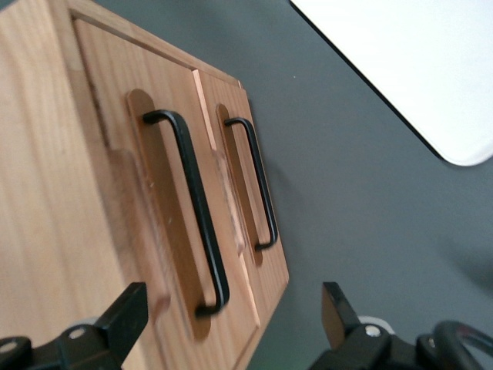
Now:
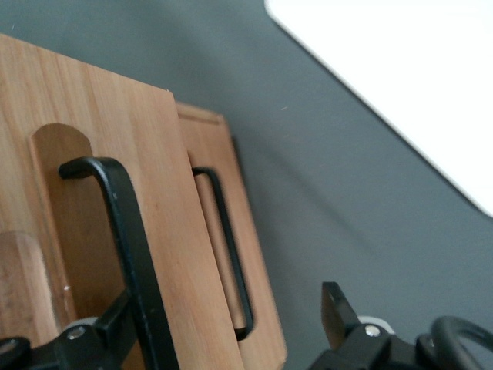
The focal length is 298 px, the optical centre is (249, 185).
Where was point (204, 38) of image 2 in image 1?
[225, 12]
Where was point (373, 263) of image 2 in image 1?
[361, 202]
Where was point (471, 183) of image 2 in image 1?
[437, 138]
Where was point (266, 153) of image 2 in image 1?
[278, 114]
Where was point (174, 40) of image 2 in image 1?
[196, 12]
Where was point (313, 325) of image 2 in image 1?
[311, 254]
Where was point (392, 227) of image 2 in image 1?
[377, 173]
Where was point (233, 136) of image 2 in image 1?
[249, 99]
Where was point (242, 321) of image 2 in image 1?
[266, 238]
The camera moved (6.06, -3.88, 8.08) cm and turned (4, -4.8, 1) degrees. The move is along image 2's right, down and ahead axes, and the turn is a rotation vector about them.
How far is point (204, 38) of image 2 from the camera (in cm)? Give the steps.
Same point in image 1: (225, 12)
Lens distortion: small
Without the rotation = (225, 12) rotated by (-4, 4.8, -1) degrees = (248, 40)
Shift in x = 248 - 204 = 44 px
Pixels from centre = 248 - 249 = -1 px
Depth = (focal length × move right - pixels from centre × move ahead) / shift = (298 × 6.06 - (-1) × 8.08) / 44 = (1805.88 - (-8.08)) / 44 = 1813.96 / 44 = 41.2 cm
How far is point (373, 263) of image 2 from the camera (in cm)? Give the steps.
Same point in image 1: (361, 202)
Lens distortion: small
Without the rotation = (361, 202) rotated by (-4, 4.8, -1) degrees = (392, 222)
Shift in y = 222 - 263 = -41 px
Pixels from centre = 222 - 185 = 37 px
Depth = (focal length × move down - pixels from centre × move ahead) / shift = (298 × (-3.88) - 37 × 8.08) / (-41) = (-1156.24 - 298.96) / (-41) = -1455.2 / (-41) = 35.5 cm
